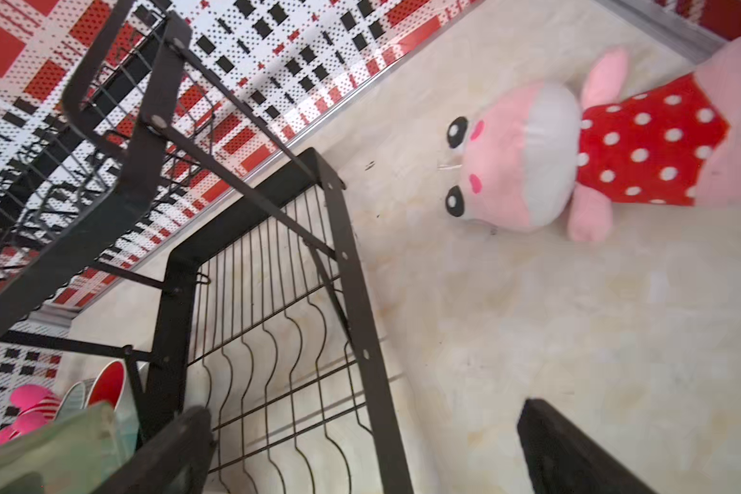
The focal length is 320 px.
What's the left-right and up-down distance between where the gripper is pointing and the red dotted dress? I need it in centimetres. Right: 18.9 cm; up: 5.2 cm
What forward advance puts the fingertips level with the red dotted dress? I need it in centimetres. 16.1 cm
